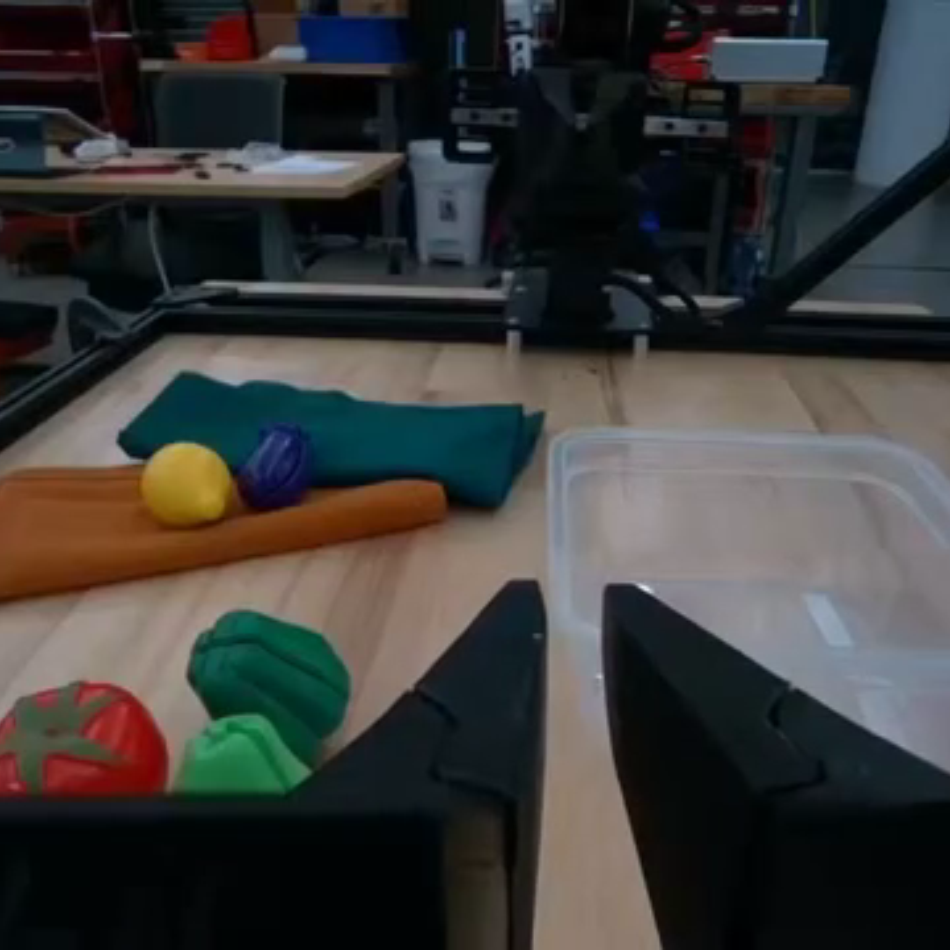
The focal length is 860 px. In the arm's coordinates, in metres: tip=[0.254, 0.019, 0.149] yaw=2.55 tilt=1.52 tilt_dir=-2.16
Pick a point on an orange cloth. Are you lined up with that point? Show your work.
Orange cloth: pixel (64, 537)
Going straight down, the gripper lands: below the image
Gap right in the image ≈ -0.223 m
Gap up in the image ≈ 0.283 m
Image right, in the arm's axes = (cos(yaw), sin(yaw)) = (cos(2.55), sin(2.55)) = (-0.830, 0.558)
Image up, in the arm's axes = (-sin(yaw), cos(yaw)) = (-0.558, -0.830)
Move = gap right × image right + gap up × image up = -0.223 × (-0.830, 0.558) + 0.283 × (-0.558, -0.830) = (0.027, -0.359) m
New position = tip + move = (0.254, 0.019) + (0.027, -0.359) = (0.281, -0.340) m
Distance to move = √(0.027² + (-0.359)²) = 0.360 m
Lined up (within 0.02 m)? 0.360 ≥ 0.02, so no
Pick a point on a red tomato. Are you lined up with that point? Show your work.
Red tomato: pixel (77, 742)
Going straight down, the gripper lands: below the image
Gap right in the image ≈ -0.132 m
Gap up in the image ≈ 0.109 m
Image right, in the arm's axes = (cos(yaw), sin(yaw)) = (cos(2.55), sin(2.55)) = (-0.830, 0.558)
Image up, in the arm's axes = (-sin(yaw), cos(yaw)) = (-0.558, -0.830)
Move = gap right × image right + gap up × image up = -0.132 × (-0.830, 0.558) + 0.109 × (-0.558, -0.830) = (0.049, -0.164) m
New position = tip + move = (0.254, 0.019) + (0.049, -0.164) = (0.303, -0.145) m
Distance to move = √(0.049² + (-0.164)²) = 0.171 m
Lined up (within 0.02 m)? 0.171 ≥ 0.02, so no
